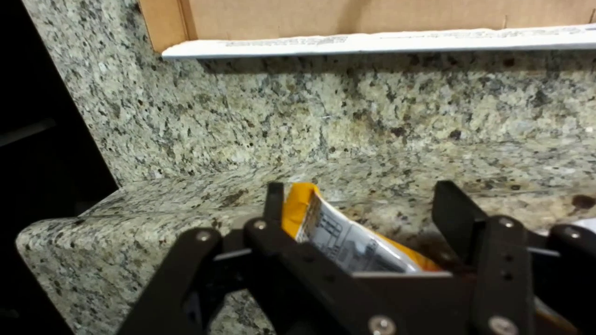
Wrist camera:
Is the gap between the camera and the spot at <301, 59> smaller than 0.53m? (Y/N)

Y

What is the Euclidean distance between the spot at <129, 122> and the box seen at <372, 42>?

0.267m

Which of these two is further from the camera: the spot at <524, 318>, the box seen at <372, 42>?

the box seen at <372, 42>

For my depth test, please say which of the spot at <129, 122> and the spot at <521, 114> is the farther object.

the spot at <129, 122>

